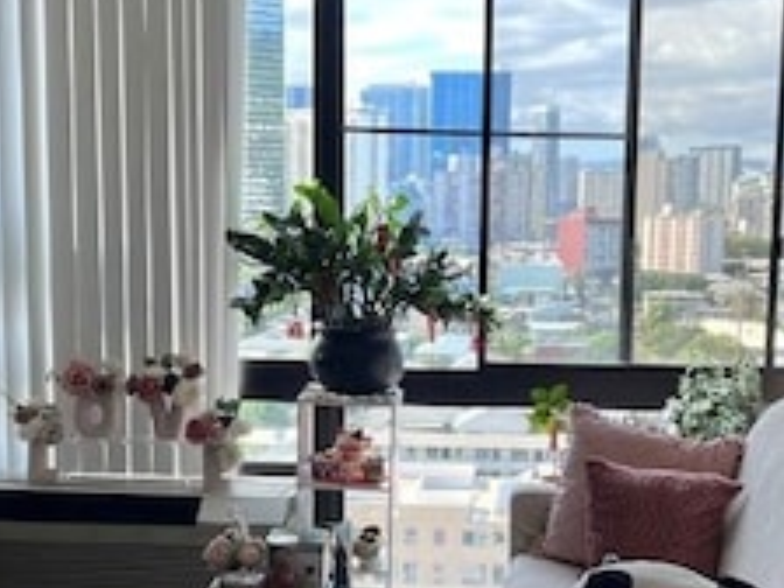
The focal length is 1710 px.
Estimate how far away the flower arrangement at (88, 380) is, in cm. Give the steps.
Opposite edges: (55, 374), (121, 386)
Physical size ~ 22.3 cm
Size in pixels = sqrt((121 - 55)**2 + (386 - 374)**2) = 67 px
Distance from the camera = focal length * physical size / size in pixels = 1710 * 22.3 / 67 = 569.1 cm
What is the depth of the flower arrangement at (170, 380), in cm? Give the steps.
Opposite edges: (126, 378), (205, 375)
Physical size ~ 26.4 cm
Size in pixels = sqrt((205 - 126)**2 + (378 - 375)**2) = 79 px
Distance from the camera = focal length * physical size / size in pixels = 1710 * 26.4 / 79 = 571.4 cm
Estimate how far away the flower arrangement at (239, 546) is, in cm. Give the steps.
Opposite edges: (202, 551), (268, 551)
Physical size ~ 17.2 cm
Size in pixels = 268 - 202 = 66 px
Distance from the camera = focal length * physical size / size in pixels = 1710 * 17.2 / 66 = 445.6 cm
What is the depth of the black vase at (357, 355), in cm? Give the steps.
Opposite edges: (311, 359), (402, 359)
Physical size ~ 28.9 cm
Size in pixels = 402 - 311 = 91 px
Distance from the camera = focal length * physical size / size in pixels = 1710 * 28.9 / 91 = 543.1 cm
